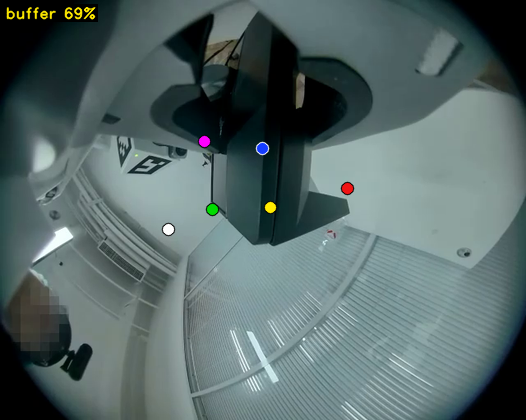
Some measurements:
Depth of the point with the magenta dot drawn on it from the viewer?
Roughly 8.2 cm from the viewpoint.
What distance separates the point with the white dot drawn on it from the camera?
Roughly 206.8 cm.
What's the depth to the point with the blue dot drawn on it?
Close to 7.6 cm.
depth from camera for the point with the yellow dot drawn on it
Roughly 8.5 cm.
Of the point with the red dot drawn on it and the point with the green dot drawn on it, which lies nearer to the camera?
the point with the red dot drawn on it
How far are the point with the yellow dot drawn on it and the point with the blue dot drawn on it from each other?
Roughly 3.9 cm in a straight line.
